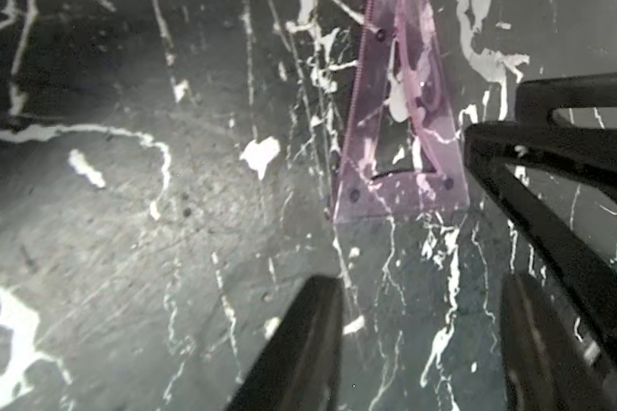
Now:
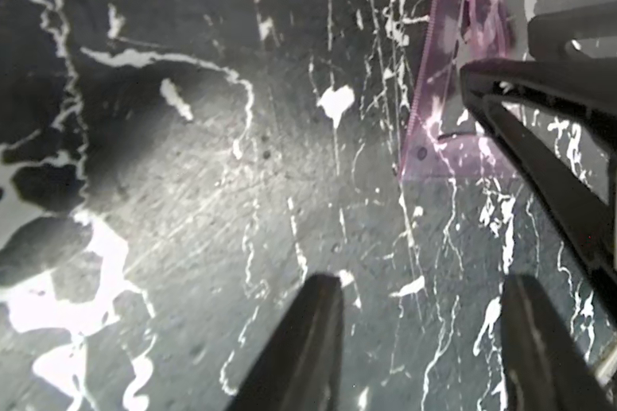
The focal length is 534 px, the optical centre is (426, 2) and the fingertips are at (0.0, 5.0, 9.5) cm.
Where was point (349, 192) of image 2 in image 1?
[278, 241]
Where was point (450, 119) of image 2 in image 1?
[384, 159]
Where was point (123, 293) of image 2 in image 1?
[35, 363]
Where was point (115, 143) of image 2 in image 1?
[21, 217]
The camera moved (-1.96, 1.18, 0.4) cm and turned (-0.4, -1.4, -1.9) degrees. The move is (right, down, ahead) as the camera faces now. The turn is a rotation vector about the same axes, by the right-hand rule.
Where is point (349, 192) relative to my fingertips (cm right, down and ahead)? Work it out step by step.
Match in image 1: (278, 241)
Lens distortion: small
With the camera's turn undone = (278, 241) rotated by (0.4, 1.4, 1.9) degrees = (285, 230)
Parallax in x = 285 - 349 = -64 px
Pixels from centre = 285 - 426 = -141 px
Depth = (focal length * move right - pixels from centre * move ahead) / parallax = (534 * (-1.96) - (-141) * 0.4) / (-64) = (-1046.64 - (-56.4)) / (-64) = -990.24 / (-64) = 15.5 cm
Right of the camera ~ -2.2 cm
Down from the camera ~ 5.2 cm
Offset = (right, down, depth) - fingertips = (-2.2, 5.2, 15.5) - (0.0, 5.0, 9.5) = (-2.2, 0.2, 6.0) cm
Is that point where the fingertips would close? no
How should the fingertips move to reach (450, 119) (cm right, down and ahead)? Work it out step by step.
Match in image 1: (384, 159)
Lens distortion: small
With the camera's turn undone = (384, 159) rotated by (0.4, 1.4, 1.9) degrees = (392, 153)
Parallax in x = 392 - 450 = -58 px
Pixels from centre = 392 - 426 = -34 px
Depth = (focal length * move right - pixels from centre * move ahead) / parallax = (534 * (-1.96) - (-34) * 0.4) / (-58) = (-1046.64 - (-13.6)) / (-58) = -1033.04 / (-58) = 17.8 cm
Right of the camera ~ 0.8 cm
Down from the camera ~ 3.7 cm
Offset = (right, down, depth) - fingertips = (0.8, 3.7, 17.8) - (0.0, 5.0, 9.5) = (0.8, -1.3, 8.3) cm
Is that point where the fingertips would close? no
